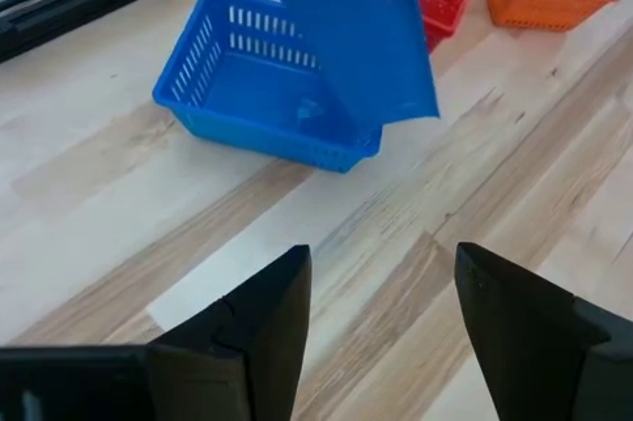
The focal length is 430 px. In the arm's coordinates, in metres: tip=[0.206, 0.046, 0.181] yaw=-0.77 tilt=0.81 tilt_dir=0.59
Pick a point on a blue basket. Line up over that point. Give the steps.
Blue basket: at (360, 29)
Where the gripper would land: (299, 342)
Gap right in the image ≈ 0.009 m
Gap up in the image ≈ 0.138 m
Image right, in the arm's axes = (cos(yaw), sin(yaw)) = (cos(-0.77), sin(-0.77)) = (0.718, -0.696)
Image up, in the arm's axes = (-sin(yaw), cos(yaw)) = (0.696, 0.718)
Move = gap right · image right + gap up · image up = 0.009 · (0.718, -0.696) + 0.138 · (0.696, 0.718) = (0.103, 0.093) m
Target = tip + move = (0.206, 0.046) + (0.103, 0.093) = (0.309, 0.139) m
Distance to move = √(0.103² + 0.093²) = 0.139 m
Lined up before moving (within 0.02 m)? 0.139 ≥ 0.02, so no
